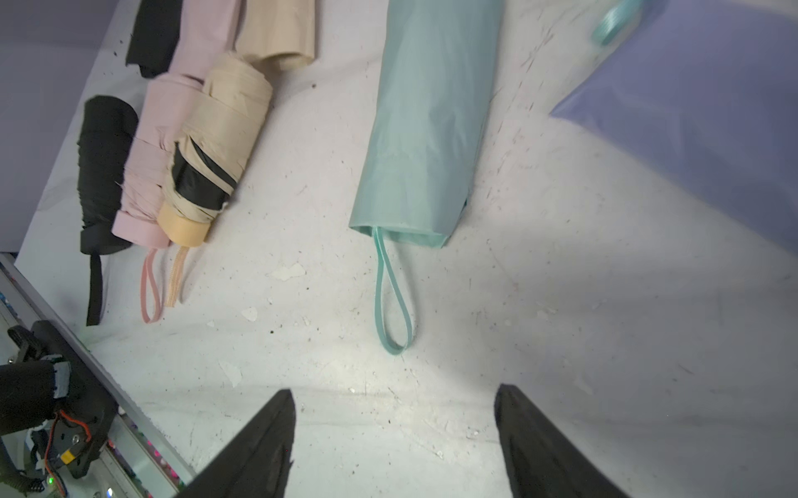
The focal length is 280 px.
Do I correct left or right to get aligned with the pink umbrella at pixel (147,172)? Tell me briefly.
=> Left, that's it.
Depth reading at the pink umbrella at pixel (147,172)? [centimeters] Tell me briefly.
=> 26.2 centimeters from the camera.
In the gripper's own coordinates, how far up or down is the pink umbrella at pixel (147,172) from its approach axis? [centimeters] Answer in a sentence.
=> Nudge it 2.9 centimeters up.
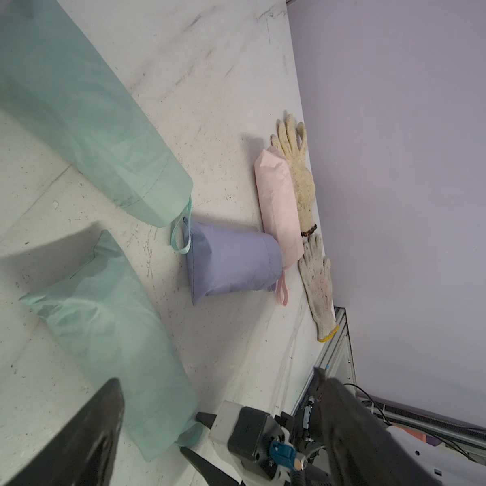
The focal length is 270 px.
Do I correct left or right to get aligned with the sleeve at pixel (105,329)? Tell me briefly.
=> Left, that's it.
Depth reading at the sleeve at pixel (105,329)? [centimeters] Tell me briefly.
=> 19.7 centimeters from the camera.
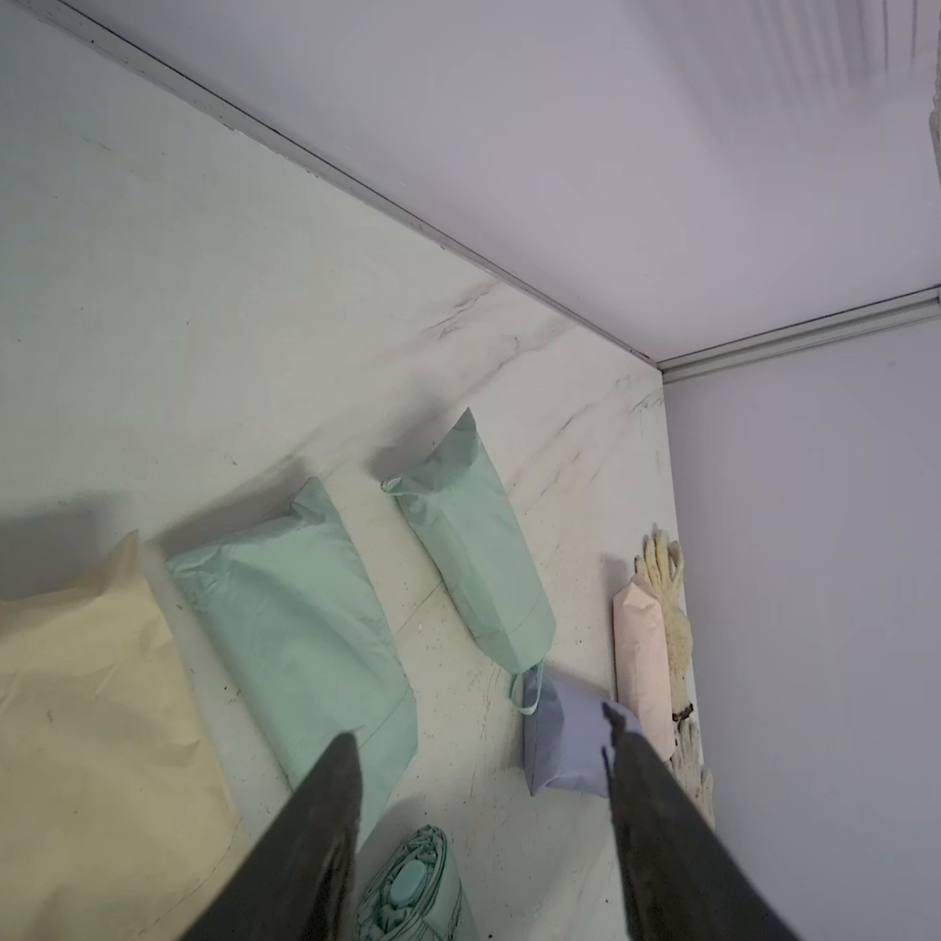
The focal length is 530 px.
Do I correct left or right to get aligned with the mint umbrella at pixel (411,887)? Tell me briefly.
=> Left, that's it.
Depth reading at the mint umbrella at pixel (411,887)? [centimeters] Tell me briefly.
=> 30.0 centimeters from the camera.
